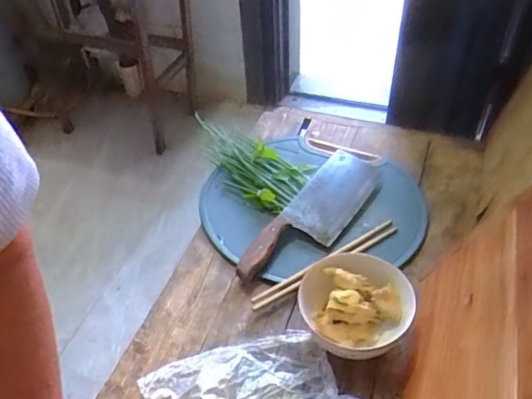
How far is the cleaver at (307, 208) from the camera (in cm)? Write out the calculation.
Endpoints: (359, 158), (244, 282)
Actual size ≈ 26.2 cm
Size in the image = sqrt((359 - 244)^2 + (282 - 158)^2) = 169 px
Focal length ≈ 510 px
Distance = focal length * actual size / size in the image = 510 * 26.2 / 169 = 79.1 cm
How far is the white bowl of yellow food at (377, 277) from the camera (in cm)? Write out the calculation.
Endpoints: (298, 305), (417, 305)
Actual size ≈ 14.9 cm
Size in the image = 417 - 298 = 119 px
Distance = focal length * actual size / size in the image = 510 * 14.9 / 119 = 63.9 cm
